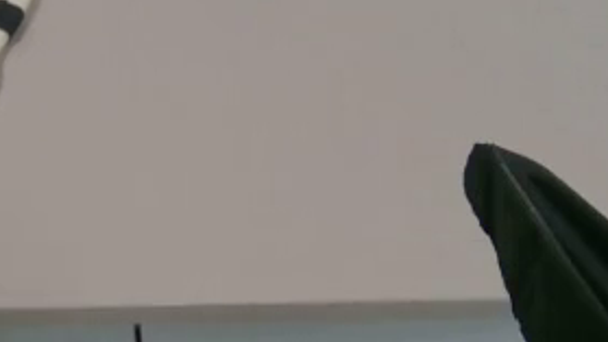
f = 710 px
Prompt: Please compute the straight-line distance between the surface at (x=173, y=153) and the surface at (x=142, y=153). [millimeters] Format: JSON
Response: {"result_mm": 18}

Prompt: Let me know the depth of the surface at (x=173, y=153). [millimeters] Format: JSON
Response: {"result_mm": 411}

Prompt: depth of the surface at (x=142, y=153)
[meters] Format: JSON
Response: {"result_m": 0.408}

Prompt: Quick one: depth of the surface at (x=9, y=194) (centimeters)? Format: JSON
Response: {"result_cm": 37.6}

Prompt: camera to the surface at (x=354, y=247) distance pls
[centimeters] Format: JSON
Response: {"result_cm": 38.3}

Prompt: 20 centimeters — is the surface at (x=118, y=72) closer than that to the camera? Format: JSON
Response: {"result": false}

